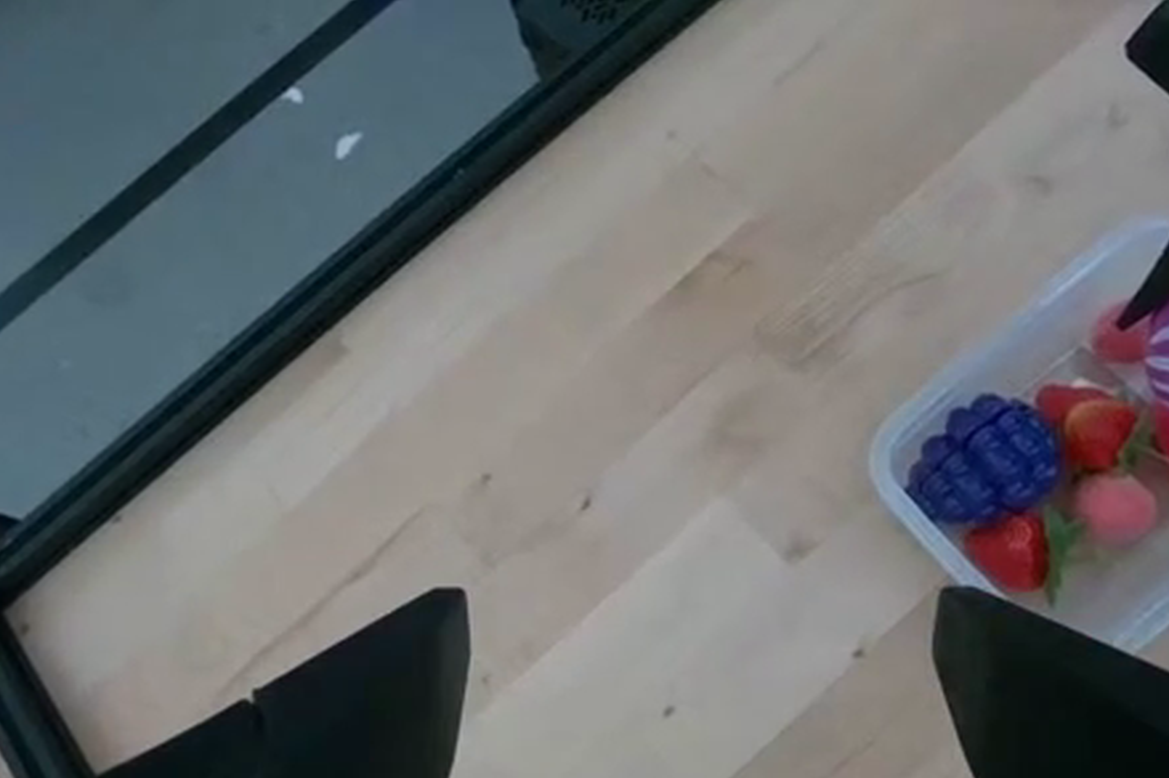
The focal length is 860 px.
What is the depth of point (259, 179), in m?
1.559
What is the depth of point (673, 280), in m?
0.429
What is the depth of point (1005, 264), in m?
0.405
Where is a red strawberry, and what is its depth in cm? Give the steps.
Position in the image: (1098, 423)
Opposite edges: (1080, 468), (1110, 400)
Span in the image = √((1110 - 1080)² + (468 - 400)²) = 74 px
True span ≈ 2.9 cm
Depth = focal length · true span / span in the image = 860 · 2.9 / 74 = 33.7 cm
